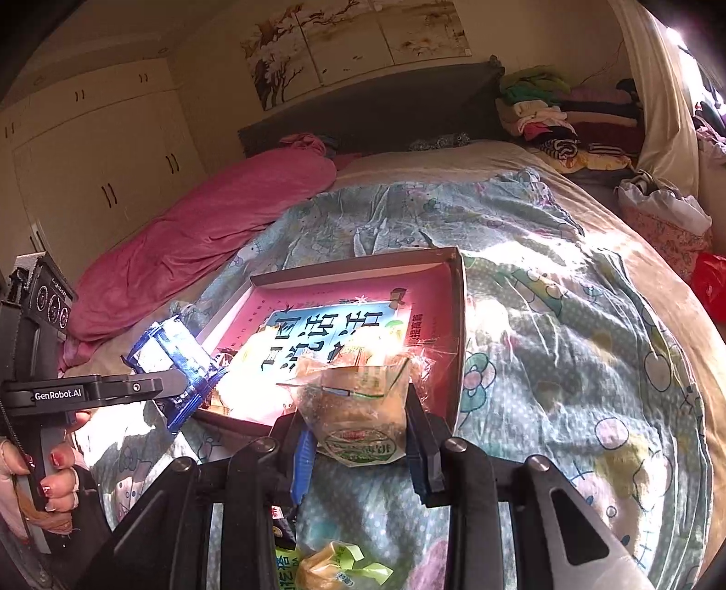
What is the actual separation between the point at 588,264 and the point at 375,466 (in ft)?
1.032

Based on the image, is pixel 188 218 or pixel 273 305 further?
pixel 188 218

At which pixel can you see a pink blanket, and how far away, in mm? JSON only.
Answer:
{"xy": [204, 236], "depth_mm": 666}

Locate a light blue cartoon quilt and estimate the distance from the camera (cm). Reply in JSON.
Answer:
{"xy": [548, 328], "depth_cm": 19.8}

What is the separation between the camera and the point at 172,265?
602 millimetres

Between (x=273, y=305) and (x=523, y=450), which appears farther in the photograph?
(x=273, y=305)

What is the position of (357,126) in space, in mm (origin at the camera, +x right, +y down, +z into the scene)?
(-42, -1248, 1816)

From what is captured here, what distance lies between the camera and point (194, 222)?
26.55 inches

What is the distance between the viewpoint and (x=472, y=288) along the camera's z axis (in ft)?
0.935

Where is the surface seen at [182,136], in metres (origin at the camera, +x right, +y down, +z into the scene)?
(-1.854, -1.706, 2.147)

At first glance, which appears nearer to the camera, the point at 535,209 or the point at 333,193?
the point at 535,209

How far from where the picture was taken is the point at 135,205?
1756mm

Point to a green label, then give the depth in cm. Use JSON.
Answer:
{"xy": [359, 410], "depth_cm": 8.4}

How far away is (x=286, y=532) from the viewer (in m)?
0.127

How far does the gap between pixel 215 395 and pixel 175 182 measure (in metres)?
2.850

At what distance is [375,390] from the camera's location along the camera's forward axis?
92 millimetres

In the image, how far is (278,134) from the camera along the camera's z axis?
2033 mm

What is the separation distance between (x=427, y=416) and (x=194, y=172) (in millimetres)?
3186

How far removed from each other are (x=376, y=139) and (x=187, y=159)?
6.469ft

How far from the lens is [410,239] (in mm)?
438
